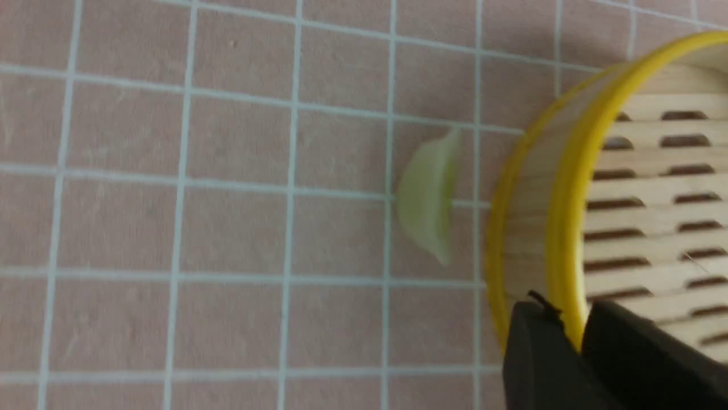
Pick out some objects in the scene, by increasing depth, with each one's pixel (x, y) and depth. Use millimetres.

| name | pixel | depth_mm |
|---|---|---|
| yellow rimmed steamer basket | [617, 191] | 258 |
| pale green onion wedge | [426, 184] | 261 |

